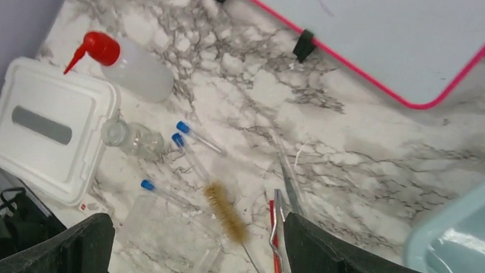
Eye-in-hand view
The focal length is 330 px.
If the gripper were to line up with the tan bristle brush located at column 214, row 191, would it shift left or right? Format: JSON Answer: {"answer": "right"}
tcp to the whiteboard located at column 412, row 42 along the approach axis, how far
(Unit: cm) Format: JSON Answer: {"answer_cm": 21.0}
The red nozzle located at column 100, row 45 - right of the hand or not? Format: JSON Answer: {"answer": false}
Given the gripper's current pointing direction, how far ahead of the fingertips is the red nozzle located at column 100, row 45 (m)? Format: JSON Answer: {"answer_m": 0.273}
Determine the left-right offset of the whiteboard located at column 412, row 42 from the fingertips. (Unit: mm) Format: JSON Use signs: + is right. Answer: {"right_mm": 197}
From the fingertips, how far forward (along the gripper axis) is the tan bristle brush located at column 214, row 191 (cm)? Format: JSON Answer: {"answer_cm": 18.1}
